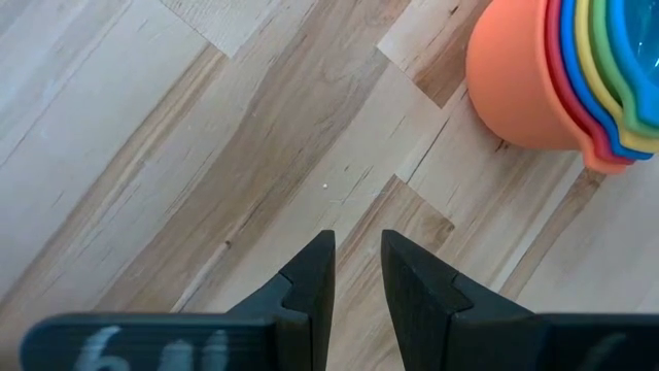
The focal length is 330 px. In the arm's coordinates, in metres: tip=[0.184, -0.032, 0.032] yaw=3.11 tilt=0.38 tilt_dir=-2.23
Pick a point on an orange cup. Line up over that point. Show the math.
Orange cup: at (520, 109)
Spot straight below the gripper: (331, 225)
Offset right in the picture ≈ 0.070 m
Offset up in the picture ≈ 0.049 m
Picture right, in the arm's axes = (cos(yaw), sin(yaw)) = (cos(3.11), sin(3.11)) = (-1.000, 0.032)
Picture up, in the arm's axes = (-sin(yaw), cos(yaw)) = (-0.032, -1.000)
Move = offset right · picture right + offset up · picture up = 0.070 · (-1.000, 0.032) + 0.049 · (-0.032, -1.000) = (-0.072, -0.047) m
New position = tip + move = (0.184, -0.032) + (-0.072, -0.047) = (0.112, -0.079) m
Distance to move = √((-0.072)² + (-0.047)²) = 0.086 m
Lined up to begin with (within 0.02 m)? 0.086 ≥ 0.02, so no
